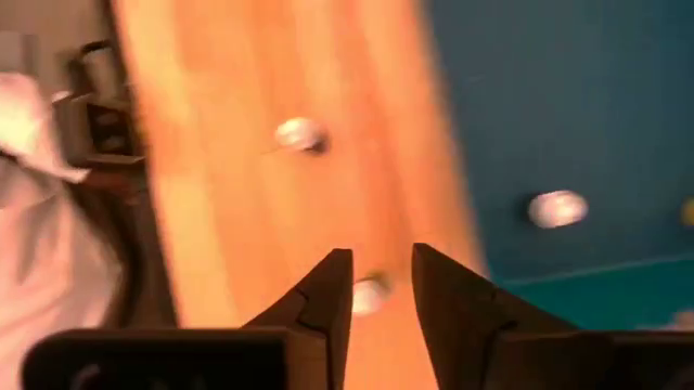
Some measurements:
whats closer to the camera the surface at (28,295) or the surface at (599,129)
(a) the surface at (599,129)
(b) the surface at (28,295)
a
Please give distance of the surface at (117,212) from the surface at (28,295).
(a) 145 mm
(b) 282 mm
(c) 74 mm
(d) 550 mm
a
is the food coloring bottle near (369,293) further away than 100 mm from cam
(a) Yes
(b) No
a
